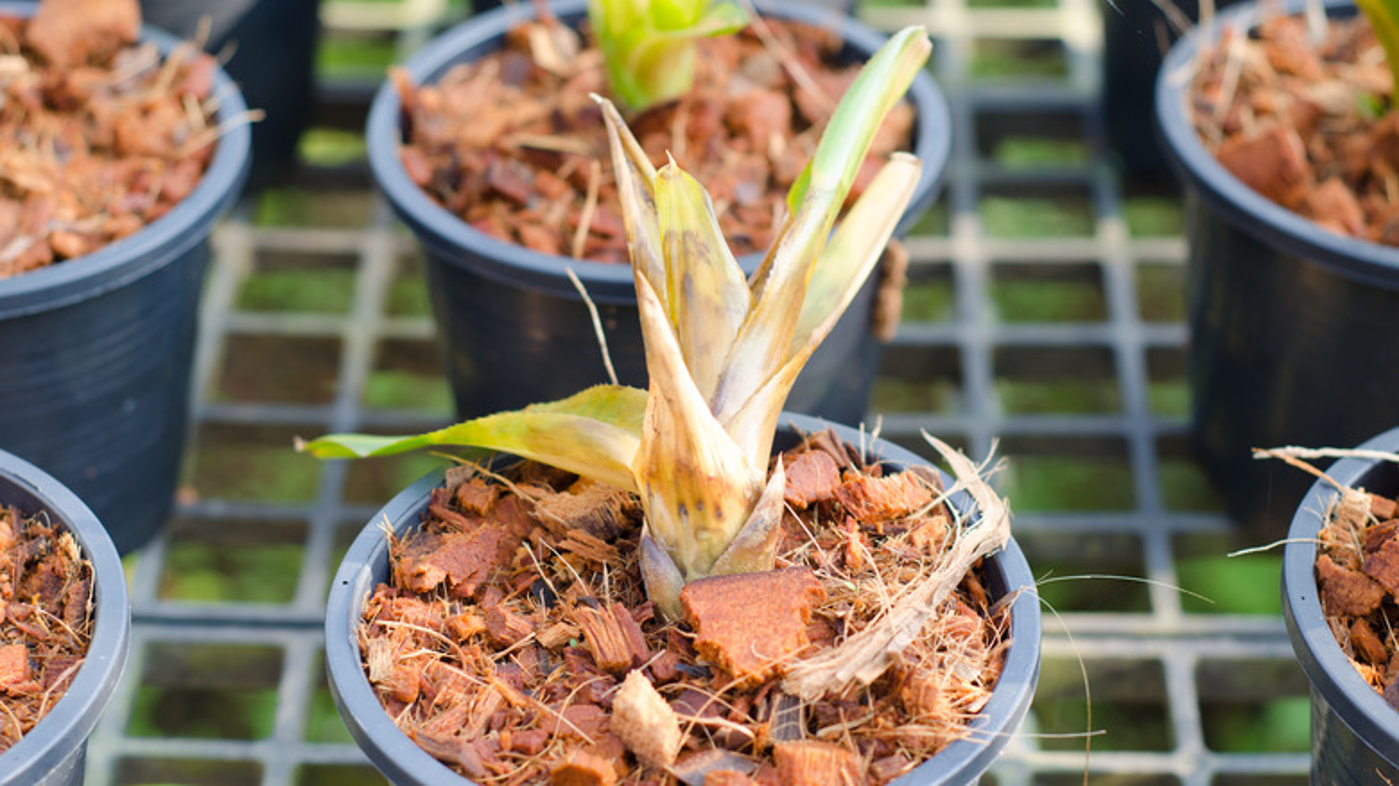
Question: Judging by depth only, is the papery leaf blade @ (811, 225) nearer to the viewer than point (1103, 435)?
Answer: Yes.

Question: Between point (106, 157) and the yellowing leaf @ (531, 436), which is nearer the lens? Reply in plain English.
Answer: That's the yellowing leaf @ (531, 436).

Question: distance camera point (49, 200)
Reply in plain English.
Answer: I'd estimate 64 cm.

